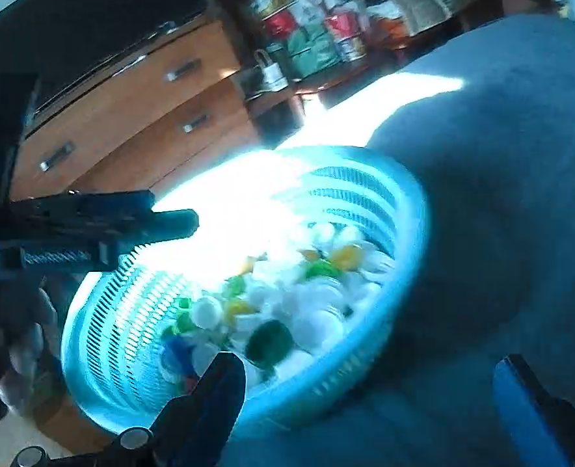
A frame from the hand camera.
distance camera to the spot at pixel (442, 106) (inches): 24.8
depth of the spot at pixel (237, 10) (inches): 54.2
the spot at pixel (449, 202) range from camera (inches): 17.2
